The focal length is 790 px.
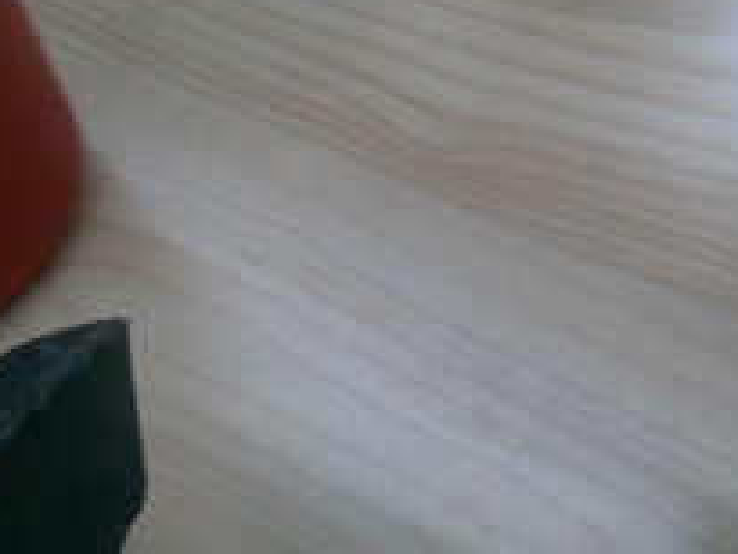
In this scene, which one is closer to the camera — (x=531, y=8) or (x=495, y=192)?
(x=495, y=192)

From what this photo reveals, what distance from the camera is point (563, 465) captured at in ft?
0.38

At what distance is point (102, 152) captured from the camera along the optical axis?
6.13 inches

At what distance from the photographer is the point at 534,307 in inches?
5.15

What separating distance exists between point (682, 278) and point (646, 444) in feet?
0.11

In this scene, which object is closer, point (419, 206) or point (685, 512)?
point (685, 512)

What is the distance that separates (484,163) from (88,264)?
73mm

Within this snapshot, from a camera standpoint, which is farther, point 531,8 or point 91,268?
point 531,8

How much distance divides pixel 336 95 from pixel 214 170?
29 mm

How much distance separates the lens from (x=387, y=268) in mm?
137

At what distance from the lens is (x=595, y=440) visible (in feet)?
0.39

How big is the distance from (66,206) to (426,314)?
0.217 ft

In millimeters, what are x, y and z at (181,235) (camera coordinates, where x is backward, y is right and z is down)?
(-144, -33, -7)

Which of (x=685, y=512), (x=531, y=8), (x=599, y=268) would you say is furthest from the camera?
(x=531, y=8)

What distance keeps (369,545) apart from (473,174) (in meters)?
0.07

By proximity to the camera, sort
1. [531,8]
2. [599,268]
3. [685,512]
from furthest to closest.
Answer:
[531,8]
[599,268]
[685,512]

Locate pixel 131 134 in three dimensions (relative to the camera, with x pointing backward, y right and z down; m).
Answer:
(-0.158, -0.045, -0.027)

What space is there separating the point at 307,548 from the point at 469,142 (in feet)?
0.27

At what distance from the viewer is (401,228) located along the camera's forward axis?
0.14 meters

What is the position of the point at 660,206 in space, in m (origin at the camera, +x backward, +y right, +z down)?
(-0.140, 0.054, -0.013)

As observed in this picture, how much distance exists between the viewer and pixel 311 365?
5.05 inches

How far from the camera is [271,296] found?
0.14 meters

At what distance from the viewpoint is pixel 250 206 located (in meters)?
0.15
